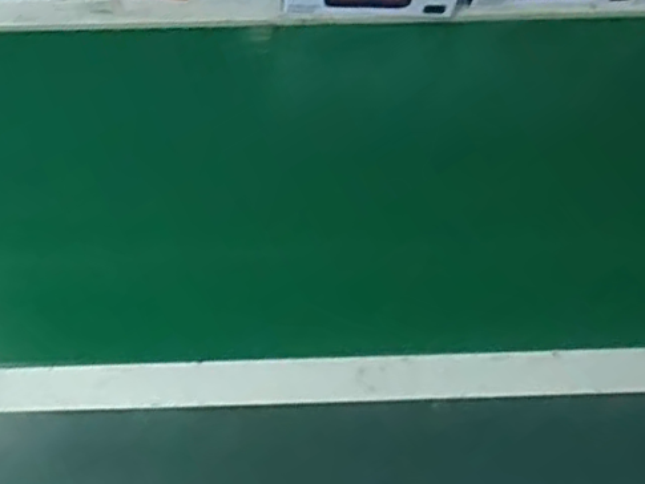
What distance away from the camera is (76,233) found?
2.665ft

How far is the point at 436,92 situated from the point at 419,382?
1.464ft

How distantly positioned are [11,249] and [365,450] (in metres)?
0.397

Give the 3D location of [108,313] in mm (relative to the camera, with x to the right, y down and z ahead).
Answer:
(-225, 74, 834)

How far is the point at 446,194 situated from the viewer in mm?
1142

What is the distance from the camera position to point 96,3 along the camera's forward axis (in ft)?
2.844

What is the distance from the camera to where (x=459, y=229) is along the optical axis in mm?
1204

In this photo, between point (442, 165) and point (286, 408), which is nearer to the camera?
point (286, 408)

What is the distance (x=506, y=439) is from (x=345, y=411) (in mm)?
138

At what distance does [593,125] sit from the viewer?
3.808ft

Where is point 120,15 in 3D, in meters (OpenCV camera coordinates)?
(-0.224, -0.252, 0.861)

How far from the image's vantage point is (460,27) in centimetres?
96.3

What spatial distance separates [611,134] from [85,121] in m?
0.745

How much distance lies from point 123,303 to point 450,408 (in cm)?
34.5

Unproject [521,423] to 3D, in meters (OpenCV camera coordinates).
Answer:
(0.162, 0.149, 0.724)

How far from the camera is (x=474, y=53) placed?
39.25 inches

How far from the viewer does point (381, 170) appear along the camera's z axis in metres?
1.149

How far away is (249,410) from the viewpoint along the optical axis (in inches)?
26.44

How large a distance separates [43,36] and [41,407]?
1.236ft
